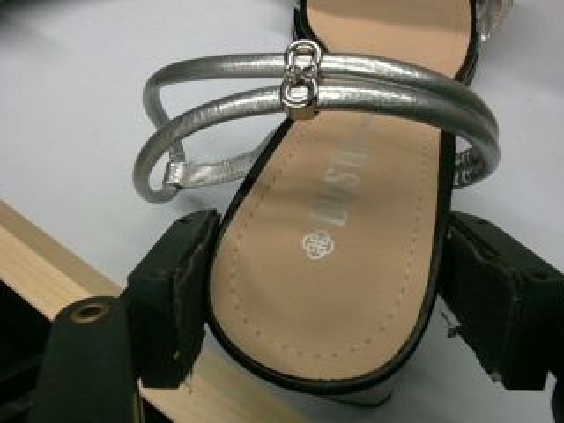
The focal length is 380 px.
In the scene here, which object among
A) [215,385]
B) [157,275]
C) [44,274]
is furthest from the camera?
[44,274]

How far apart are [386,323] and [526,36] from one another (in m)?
0.174

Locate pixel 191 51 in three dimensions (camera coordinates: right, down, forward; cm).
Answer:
(-4.6, -8.1, 19.7)

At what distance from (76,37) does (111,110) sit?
0.211 feet

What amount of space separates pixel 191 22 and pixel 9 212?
129mm

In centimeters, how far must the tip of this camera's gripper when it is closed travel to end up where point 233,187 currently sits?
5.7

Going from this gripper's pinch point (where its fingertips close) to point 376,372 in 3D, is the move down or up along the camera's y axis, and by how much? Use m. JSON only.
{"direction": "down", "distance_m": 0.022}

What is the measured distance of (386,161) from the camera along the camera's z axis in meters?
0.094

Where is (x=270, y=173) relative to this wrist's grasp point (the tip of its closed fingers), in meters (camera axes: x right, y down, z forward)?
(-0.016, -0.016, -0.018)

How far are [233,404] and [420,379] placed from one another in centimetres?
5.9

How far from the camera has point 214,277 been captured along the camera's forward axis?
0.081 metres

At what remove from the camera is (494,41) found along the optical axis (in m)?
0.175

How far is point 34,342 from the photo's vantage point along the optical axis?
143 millimetres

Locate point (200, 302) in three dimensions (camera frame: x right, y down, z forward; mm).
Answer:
(-16, 18, 78)

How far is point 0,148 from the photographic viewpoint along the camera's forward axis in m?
0.181

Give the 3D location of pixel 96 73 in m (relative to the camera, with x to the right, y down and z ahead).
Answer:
(-0.095, -0.071, 0.198)

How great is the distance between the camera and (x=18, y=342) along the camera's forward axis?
0.143 meters

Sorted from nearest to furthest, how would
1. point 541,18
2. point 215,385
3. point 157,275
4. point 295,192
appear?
point 157,275 < point 295,192 < point 215,385 < point 541,18

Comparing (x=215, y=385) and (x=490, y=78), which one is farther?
(x=490, y=78)

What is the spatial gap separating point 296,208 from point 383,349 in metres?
0.035

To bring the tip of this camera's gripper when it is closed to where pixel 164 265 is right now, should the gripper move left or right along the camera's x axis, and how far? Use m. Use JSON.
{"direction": "left", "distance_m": 0.034}

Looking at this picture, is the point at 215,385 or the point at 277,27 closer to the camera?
the point at 215,385

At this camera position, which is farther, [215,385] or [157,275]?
[215,385]

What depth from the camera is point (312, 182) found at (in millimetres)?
92

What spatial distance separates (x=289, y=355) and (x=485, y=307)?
0.039 m

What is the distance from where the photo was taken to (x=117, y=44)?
0.206 meters

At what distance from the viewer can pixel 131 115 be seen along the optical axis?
0.594ft
